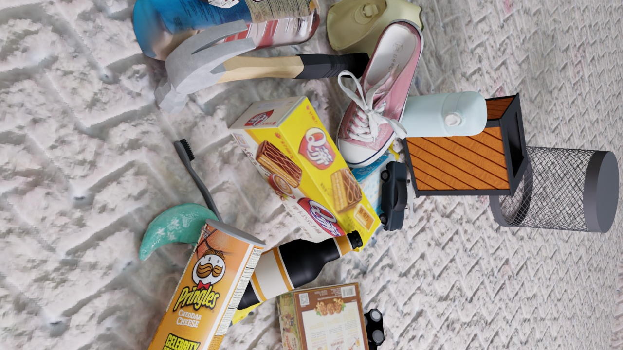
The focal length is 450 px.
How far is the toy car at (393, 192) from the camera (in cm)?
71.1
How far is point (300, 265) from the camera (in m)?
0.552
